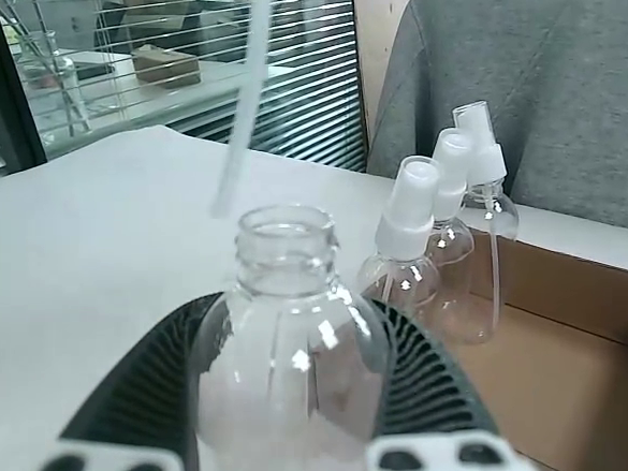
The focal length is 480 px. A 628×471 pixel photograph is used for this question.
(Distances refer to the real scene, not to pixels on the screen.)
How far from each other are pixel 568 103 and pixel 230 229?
0.300 m

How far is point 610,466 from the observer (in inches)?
8.76

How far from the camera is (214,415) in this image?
3.91 inches

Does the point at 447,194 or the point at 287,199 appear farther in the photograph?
the point at 287,199

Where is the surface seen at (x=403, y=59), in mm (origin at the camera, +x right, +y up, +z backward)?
(83, 165, -455)

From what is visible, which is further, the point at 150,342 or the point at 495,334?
the point at 495,334

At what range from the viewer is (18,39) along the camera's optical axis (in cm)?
61.2

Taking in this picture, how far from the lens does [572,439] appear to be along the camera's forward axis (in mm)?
236

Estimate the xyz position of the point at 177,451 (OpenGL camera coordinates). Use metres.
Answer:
(-0.023, -0.036, -0.081)

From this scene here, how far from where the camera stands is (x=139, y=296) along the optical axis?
1.244 ft

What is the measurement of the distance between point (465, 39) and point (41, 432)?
16.31 inches

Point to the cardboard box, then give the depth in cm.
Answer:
(566, 337), 29.5 cm

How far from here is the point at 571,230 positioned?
400mm

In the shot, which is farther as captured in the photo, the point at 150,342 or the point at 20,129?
the point at 20,129

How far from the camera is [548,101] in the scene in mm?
376

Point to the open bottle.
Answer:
(287, 252)

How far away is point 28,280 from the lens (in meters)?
0.411

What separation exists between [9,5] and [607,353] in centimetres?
71.6

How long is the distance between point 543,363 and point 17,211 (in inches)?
20.69
